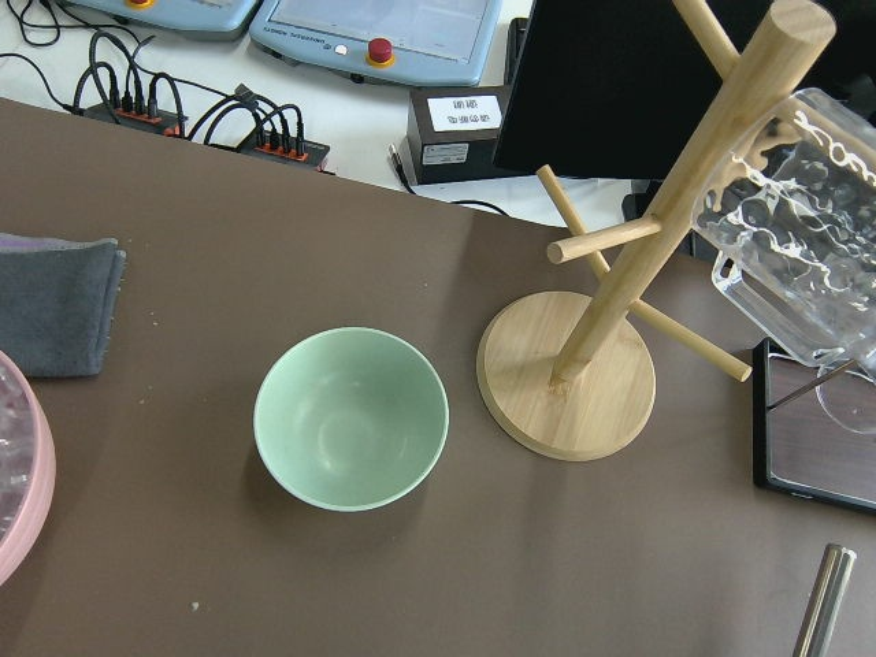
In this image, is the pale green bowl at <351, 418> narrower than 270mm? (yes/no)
Yes.
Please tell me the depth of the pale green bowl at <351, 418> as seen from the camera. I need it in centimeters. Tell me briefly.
The range from the camera to the pale green bowl at <351, 418> is 48.5cm.
